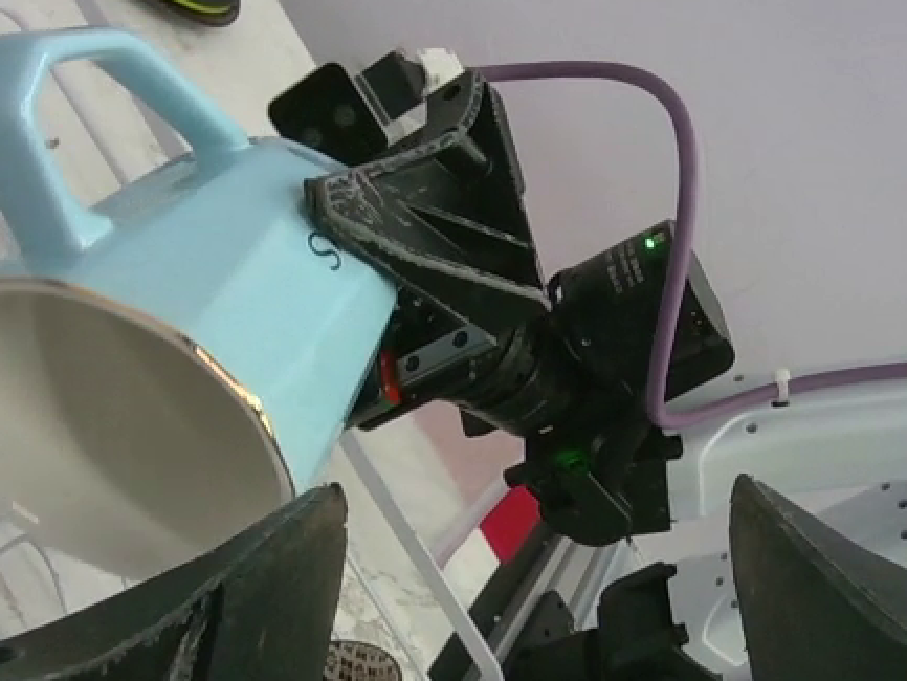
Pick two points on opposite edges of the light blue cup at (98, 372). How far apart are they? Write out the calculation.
Actual span ~ 10.7 cm
Edges: (29, 531), (215, 105)
Apparent span = sqrt((215 - 29)**2 + (531 - 105)**2) = 465 px
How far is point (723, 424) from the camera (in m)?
0.387
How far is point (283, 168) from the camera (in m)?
0.202
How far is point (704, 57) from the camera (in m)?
0.724
